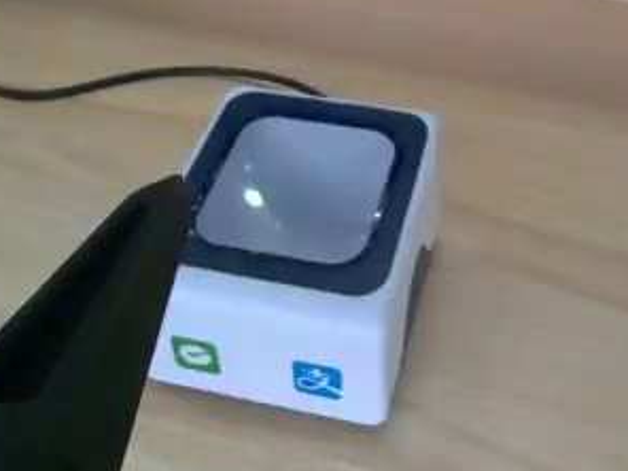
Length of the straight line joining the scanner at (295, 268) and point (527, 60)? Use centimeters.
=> 28.8 cm
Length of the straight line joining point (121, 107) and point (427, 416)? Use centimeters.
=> 26.6 cm
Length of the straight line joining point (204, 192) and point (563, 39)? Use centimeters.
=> 31.9 cm
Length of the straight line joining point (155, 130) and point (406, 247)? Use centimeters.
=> 21.3 cm
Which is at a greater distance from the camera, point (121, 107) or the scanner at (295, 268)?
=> point (121, 107)
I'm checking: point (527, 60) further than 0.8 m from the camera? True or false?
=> false
